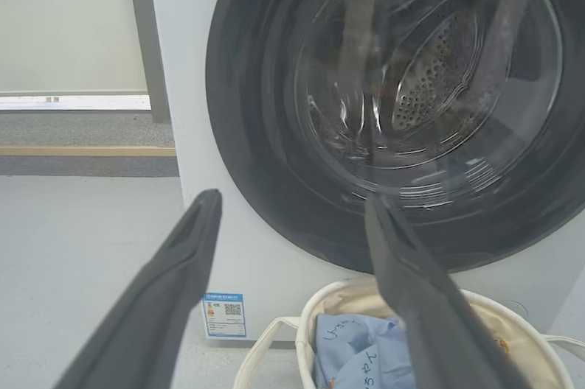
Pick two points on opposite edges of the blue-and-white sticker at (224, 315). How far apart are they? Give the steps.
Real span ≈ 6.5 cm
Endpoints: (204, 315), (243, 315)
Apparent span = 243 - 204 = 39 px
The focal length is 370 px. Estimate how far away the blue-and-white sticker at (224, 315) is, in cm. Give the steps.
Distance from the camera = focal length × real span / apparent span = 370 × 6.5 / 39 = 61.7 cm
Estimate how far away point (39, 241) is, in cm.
93.3
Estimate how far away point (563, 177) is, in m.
0.433
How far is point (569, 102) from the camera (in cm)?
40.5
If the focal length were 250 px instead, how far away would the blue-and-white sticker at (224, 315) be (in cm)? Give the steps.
Distance from the camera = focal length × real span / apparent span = 250 × 6.5 / 39 = 41.7 cm
